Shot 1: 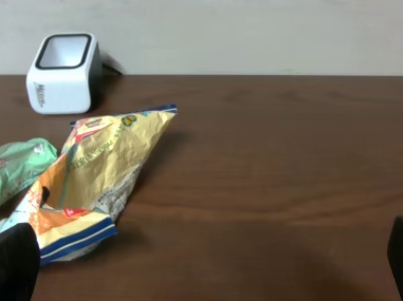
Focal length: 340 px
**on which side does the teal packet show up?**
left

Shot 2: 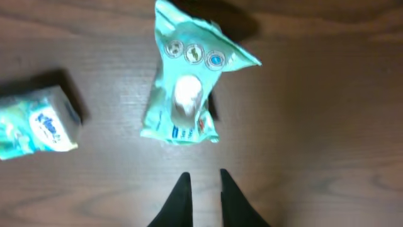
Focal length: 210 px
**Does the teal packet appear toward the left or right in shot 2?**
left

